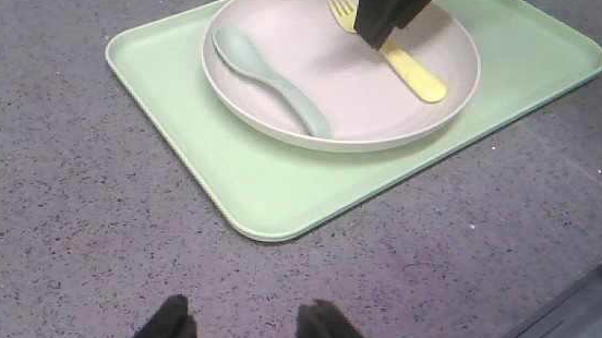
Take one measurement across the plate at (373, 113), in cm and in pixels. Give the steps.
True size ≈ 21.9 cm
Opposite edges: (203, 63), (480, 63)
Size in pixels = 480 − 203 = 277 px
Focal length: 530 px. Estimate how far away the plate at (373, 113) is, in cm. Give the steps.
Depth = focal length × true size ÷ size in pixels = 530 × 21.9 ÷ 277 = 41.9 cm
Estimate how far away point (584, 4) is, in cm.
53.5
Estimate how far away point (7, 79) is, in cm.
45.8
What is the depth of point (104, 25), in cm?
51.1
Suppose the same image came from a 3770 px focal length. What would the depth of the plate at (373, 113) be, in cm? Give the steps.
Depth = focal length × true size ÷ size in pixels = 3770 × 21.9 ÷ 277 = 298.1 cm
